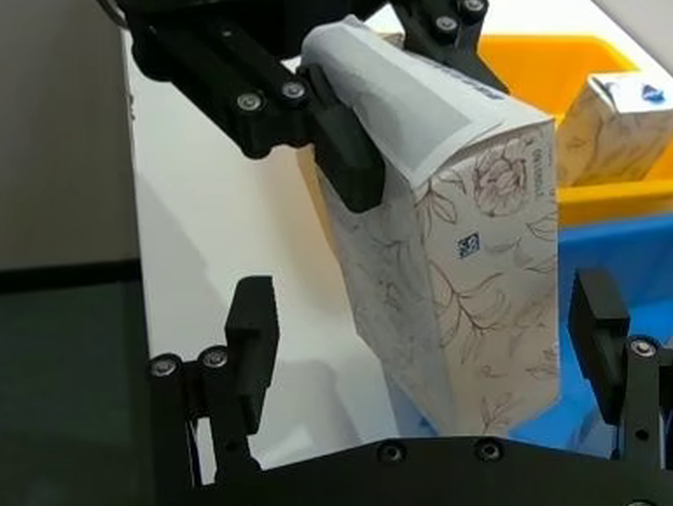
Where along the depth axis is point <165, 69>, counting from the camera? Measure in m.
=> 0.181 meters
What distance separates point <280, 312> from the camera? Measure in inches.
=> 15.3 inches
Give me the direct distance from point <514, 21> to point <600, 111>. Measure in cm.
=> 34.7 centimeters
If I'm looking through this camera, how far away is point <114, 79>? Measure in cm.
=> 105.1 centimeters
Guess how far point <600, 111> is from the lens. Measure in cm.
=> 39.0 centimeters
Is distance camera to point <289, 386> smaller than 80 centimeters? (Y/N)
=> Y
